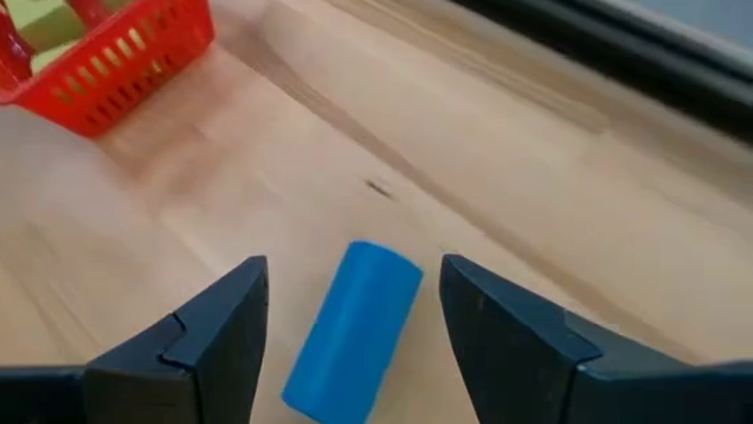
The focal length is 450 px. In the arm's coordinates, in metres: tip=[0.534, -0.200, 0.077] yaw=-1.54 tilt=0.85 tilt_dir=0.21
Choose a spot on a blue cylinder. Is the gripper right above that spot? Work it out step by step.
Blue cylinder: at (349, 338)
Spot straight below the gripper: (381, 322)
Error right in the picture: about -0.011 m
Error up in the picture: about -0.006 m
Picture right, in the arm's axes = (cos(yaw), sin(yaw)) = (cos(-1.54), sin(-1.54)) = (0.031, -1.000)
Picture up, in the arm's axes = (-sin(yaw), cos(yaw)) = (1.000, 0.031)
Move = error right * picture right + error up * picture up = -0.011 * (0.031, -1.000) + (-0.006) * (1.000, 0.031) = (-0.006, 0.011) m
Goal = tip + move = (0.534, -0.200) + (-0.006, 0.011) = (0.528, -0.189) m
Length of the move = sqrt((-0.006)^2 + 0.011^2) = 0.013 m
Lined up (within 0.02 m)? 0.013 < 0.02, so yes
